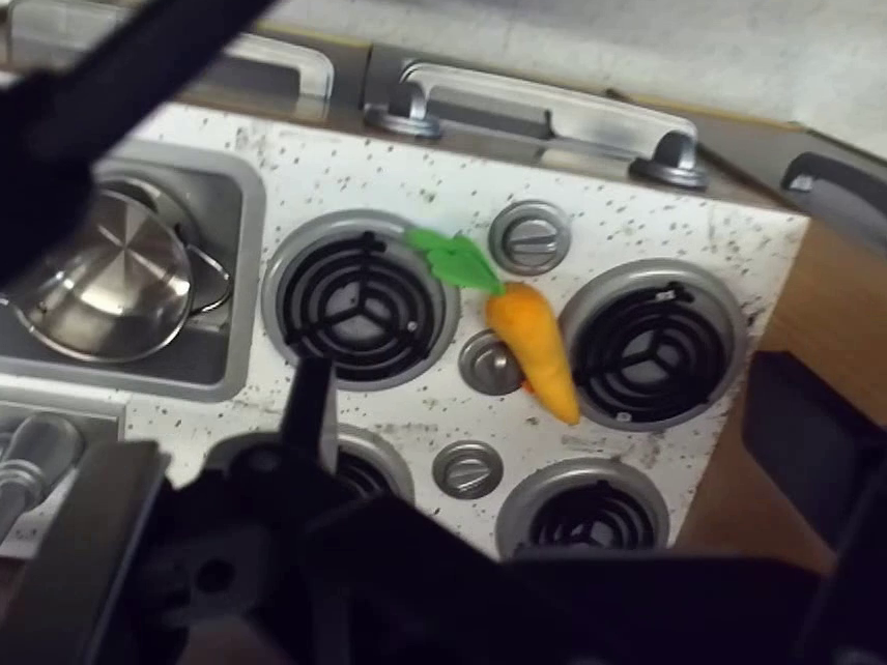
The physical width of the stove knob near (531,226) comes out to 2.0 inches.
